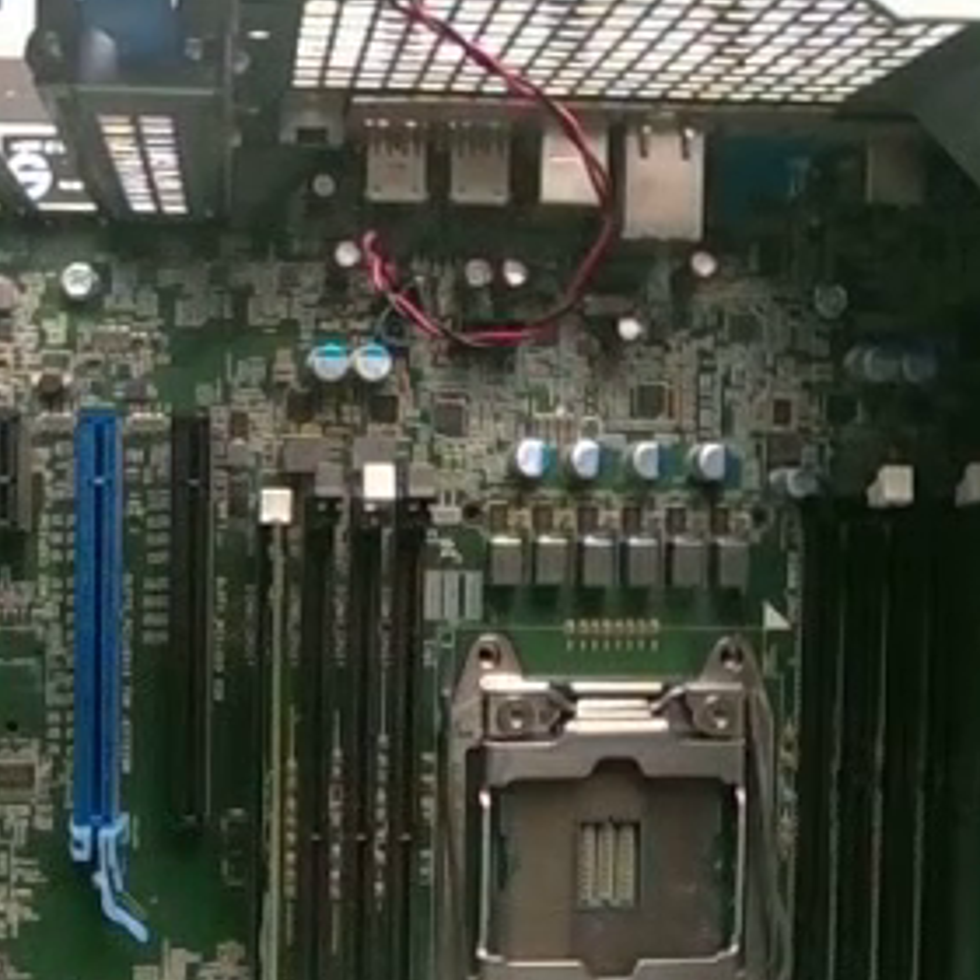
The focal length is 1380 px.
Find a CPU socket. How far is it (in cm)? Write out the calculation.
Pixel: (617, 852)
Edge pixels: (447, 850), (776, 858)
Span in pixels = √((776 − 447)² + (858 − 850)²) = 329 px
True span ≈ 7.7 cm
Depth = focal length × true span / span in pixels = 1380 × 7.7 / 329 = 32.3 cm
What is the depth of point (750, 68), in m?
0.26
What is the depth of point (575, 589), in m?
0.32
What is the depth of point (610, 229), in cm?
30.8
